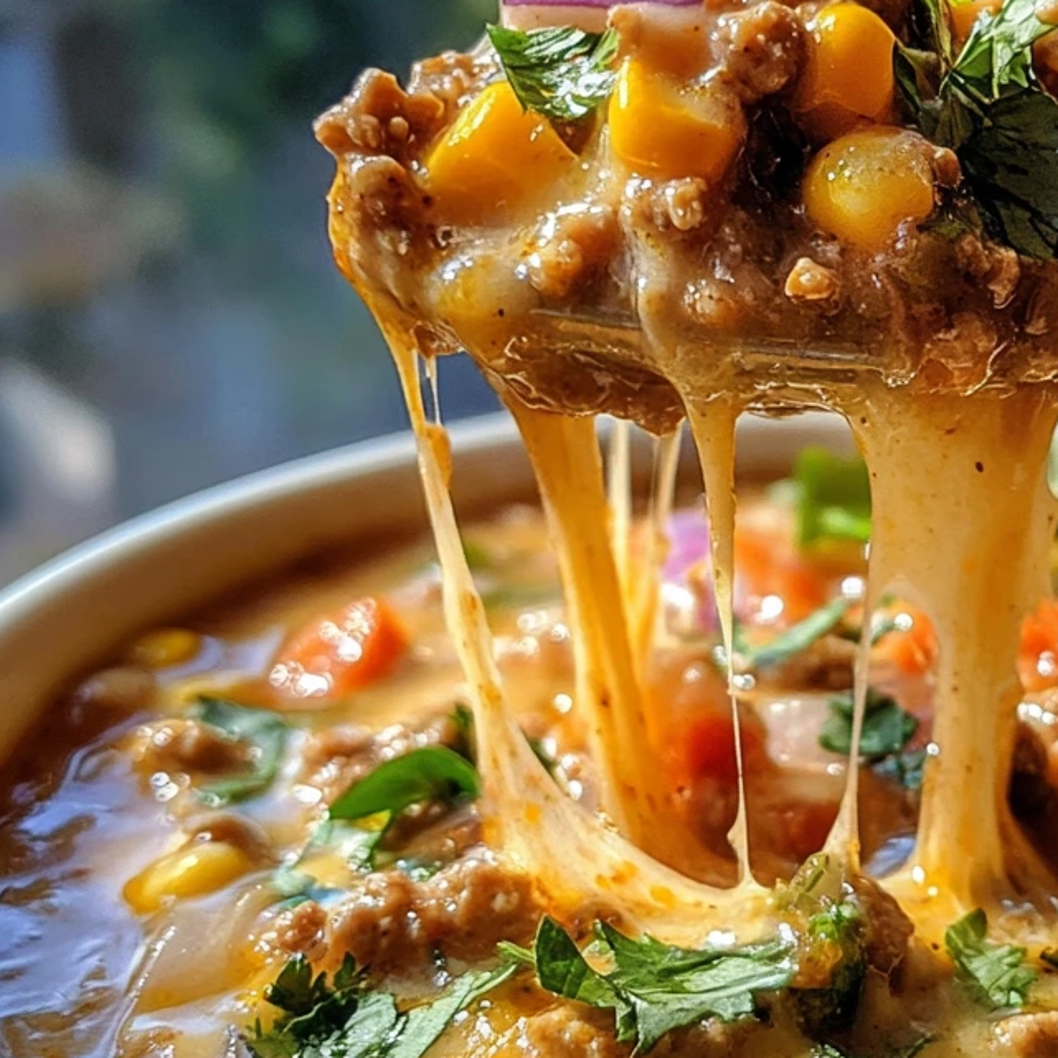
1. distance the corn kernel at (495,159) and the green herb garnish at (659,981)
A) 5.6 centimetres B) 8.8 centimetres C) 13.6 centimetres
A
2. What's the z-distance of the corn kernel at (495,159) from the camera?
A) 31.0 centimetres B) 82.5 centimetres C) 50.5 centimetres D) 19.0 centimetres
D
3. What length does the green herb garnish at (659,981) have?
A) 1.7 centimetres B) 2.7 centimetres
A
